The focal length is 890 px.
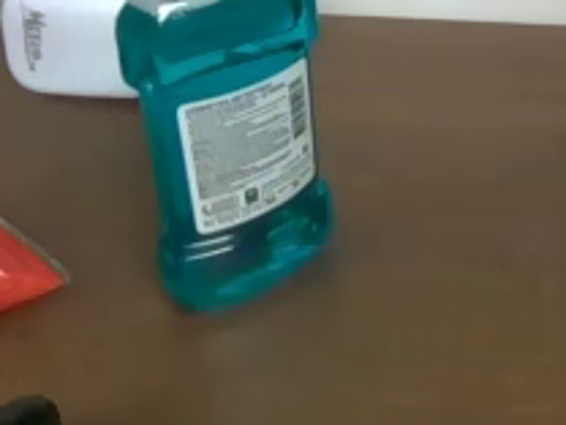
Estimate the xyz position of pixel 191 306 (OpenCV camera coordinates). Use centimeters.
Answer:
(-3.4, 3.7, 38.3)

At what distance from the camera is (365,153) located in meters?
0.471

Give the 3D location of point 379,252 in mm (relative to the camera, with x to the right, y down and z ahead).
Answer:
(44, 18, 401)

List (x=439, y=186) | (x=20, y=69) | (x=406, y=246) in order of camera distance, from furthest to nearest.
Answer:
(x=20, y=69)
(x=439, y=186)
(x=406, y=246)

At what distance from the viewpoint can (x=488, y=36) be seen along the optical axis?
58.2 cm

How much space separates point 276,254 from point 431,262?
0.069m

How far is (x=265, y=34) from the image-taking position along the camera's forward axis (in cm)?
32.6

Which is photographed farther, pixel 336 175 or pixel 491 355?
pixel 336 175

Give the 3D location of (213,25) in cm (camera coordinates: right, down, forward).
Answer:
(-2.3, -6.5, 31.5)

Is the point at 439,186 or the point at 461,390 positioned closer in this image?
the point at 461,390

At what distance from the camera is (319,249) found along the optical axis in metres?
0.408

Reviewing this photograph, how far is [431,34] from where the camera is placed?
59.3 centimetres

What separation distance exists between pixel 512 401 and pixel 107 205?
22.5 centimetres

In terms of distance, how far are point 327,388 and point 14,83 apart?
32.9 centimetres

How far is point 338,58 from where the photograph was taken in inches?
22.44

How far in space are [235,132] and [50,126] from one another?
0.717 feet

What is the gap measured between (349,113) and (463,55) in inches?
4.04

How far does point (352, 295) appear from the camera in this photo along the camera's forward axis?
1.247 feet

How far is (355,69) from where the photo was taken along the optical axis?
1.827 feet

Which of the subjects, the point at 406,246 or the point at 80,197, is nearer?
the point at 406,246

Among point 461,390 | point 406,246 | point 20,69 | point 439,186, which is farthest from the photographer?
point 20,69

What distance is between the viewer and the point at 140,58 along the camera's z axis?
31.5cm

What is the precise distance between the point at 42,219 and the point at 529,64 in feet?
0.975
